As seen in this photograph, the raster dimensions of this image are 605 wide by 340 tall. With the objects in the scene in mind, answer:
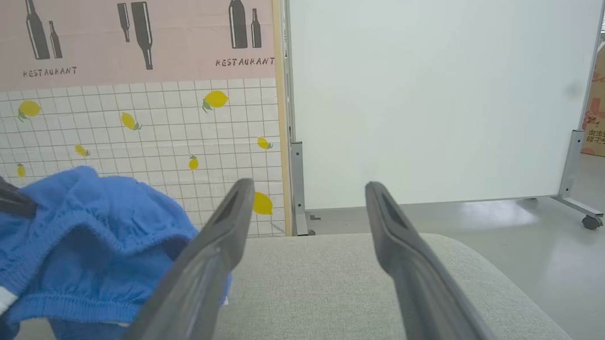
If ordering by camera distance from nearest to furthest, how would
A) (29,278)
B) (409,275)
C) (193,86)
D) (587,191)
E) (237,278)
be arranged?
1. (409,275)
2. (29,278)
3. (237,278)
4. (193,86)
5. (587,191)

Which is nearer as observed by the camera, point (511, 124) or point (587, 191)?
point (511, 124)

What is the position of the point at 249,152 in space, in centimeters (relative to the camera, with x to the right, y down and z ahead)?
(-17.3, -5.8, 92.2)

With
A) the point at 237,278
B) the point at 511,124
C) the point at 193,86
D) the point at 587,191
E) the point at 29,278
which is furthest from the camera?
the point at 587,191

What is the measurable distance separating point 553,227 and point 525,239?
16.0 centimetres

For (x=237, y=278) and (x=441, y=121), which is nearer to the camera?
(x=237, y=278)

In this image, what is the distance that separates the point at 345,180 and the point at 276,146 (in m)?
0.356

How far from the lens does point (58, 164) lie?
35.87 inches

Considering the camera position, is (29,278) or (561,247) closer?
(29,278)

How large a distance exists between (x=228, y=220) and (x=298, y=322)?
26.2 cm

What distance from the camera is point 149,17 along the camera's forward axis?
2.581 ft

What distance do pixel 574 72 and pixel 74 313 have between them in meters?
1.514

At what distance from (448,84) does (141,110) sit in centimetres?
105.6

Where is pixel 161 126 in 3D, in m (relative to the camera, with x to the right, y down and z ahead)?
(-0.447, -0.139, 0.886)

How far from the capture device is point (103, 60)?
0.817 metres

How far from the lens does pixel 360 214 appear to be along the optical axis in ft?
3.925

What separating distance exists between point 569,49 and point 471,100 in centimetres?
40.2

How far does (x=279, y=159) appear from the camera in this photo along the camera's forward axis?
36.71 inches

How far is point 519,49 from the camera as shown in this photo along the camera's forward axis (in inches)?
39.20

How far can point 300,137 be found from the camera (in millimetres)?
1074

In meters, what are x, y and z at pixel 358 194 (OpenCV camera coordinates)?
(0.227, 0.100, 1.159)

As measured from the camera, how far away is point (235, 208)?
0.097m

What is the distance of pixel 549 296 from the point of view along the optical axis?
2.558ft
